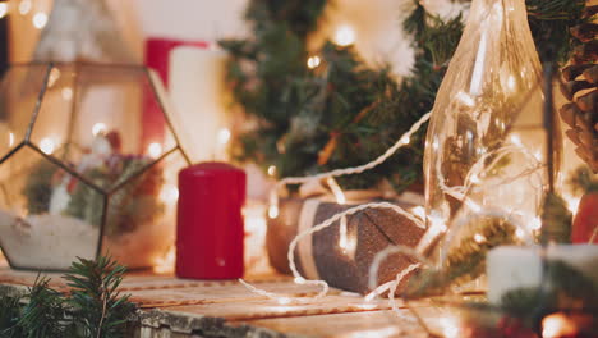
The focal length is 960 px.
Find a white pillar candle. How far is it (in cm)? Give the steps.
Position in the image: (198, 99)
Edges: (194, 46), (201, 160)
Size in the image = sqrt((201 - 194)^2 + (160 - 46)^2) = 114 px
Real size ≈ 12.3 cm
Depth = focal length * real size / size in the image = 960 * 12.3 / 114 = 103.6 cm
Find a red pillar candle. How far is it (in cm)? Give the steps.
Position in the image: (210, 222)
Edges: (208, 278), (212, 163)
Size in the image = sqrt((212 - 208)^2 + (278 - 163)^2) = 115 px
Real size ≈ 9.9 cm
Depth = focal length * real size / size in the image = 960 * 9.9 / 115 = 82.6 cm
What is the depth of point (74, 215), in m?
0.815
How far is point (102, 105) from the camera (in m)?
0.933
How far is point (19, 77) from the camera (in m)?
0.887
